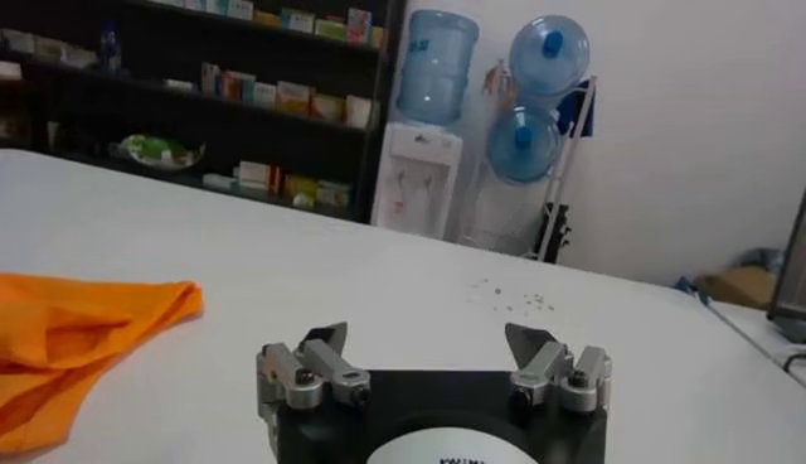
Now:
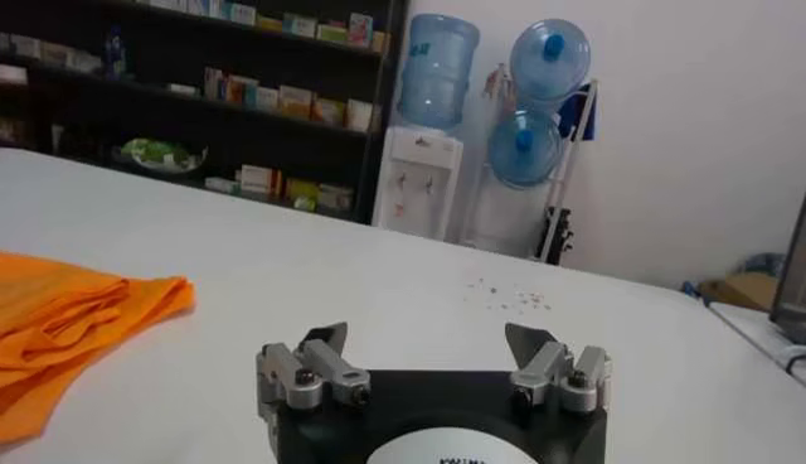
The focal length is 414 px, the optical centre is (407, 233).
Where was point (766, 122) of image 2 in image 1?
[763, 119]
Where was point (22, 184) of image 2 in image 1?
[25, 186]
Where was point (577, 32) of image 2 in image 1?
[576, 28]
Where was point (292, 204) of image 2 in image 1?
[291, 202]
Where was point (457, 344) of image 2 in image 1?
[463, 346]
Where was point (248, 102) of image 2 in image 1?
[246, 98]
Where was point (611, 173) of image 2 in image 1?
[609, 169]
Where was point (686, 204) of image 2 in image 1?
[683, 200]
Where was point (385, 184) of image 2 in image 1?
[385, 181]
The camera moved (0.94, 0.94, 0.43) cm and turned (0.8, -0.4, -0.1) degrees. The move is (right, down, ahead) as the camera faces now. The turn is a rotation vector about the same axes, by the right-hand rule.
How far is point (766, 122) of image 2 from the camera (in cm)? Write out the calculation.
Match in image 1: (763, 119)
Lens distortion: small
Corrected for the turn = (763, 119) rotated by (-0.8, 0.4, 0.1) degrees = (767, 125)
Disparity in y = 125 - 122 = 3 px, too small to triangulate
Estimated depth ≈ 177.3 cm
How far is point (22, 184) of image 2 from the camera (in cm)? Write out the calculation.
Match in image 1: (25, 186)
Lens distortion: small
Corrected for the turn = (25, 186) rotated by (-0.8, 0.4, 0.1) degrees = (31, 191)
Disparity in x = 31 - 22 = 9 px, too small to triangulate
Estimated depth ≈ 58.2 cm
